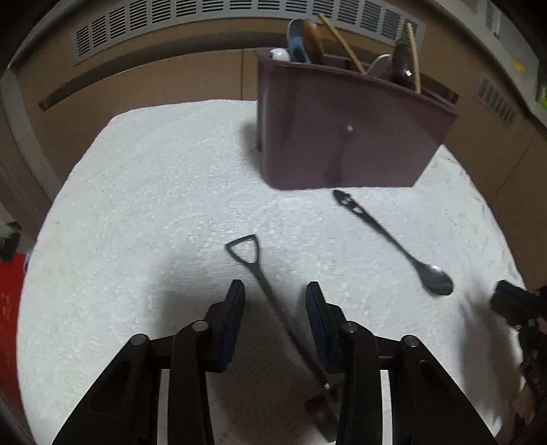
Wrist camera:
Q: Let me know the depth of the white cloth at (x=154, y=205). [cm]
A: 15.5 cm
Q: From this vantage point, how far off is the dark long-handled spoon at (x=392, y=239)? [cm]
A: 15.5 cm
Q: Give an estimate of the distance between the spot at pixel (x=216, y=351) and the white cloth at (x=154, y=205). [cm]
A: 13.6 cm
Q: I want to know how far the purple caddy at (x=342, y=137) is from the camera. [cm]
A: 13.5 cm
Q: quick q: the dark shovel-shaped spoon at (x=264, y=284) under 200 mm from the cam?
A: yes
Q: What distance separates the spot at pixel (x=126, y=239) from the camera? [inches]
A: 5.3 in
